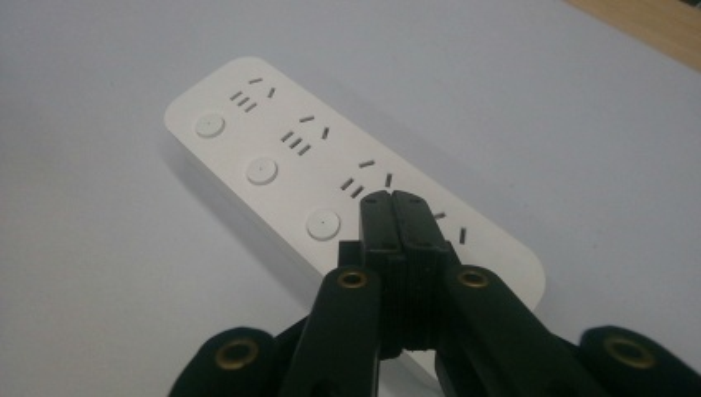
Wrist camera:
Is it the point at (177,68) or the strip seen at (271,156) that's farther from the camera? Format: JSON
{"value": "point at (177,68)"}
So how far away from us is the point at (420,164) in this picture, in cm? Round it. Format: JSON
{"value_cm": 21}
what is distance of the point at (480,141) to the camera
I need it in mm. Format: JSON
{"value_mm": 213}
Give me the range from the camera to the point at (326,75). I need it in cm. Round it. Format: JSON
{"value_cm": 24}
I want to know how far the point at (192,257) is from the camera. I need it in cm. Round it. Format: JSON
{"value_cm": 19}
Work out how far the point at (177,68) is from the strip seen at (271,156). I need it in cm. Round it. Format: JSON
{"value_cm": 13}
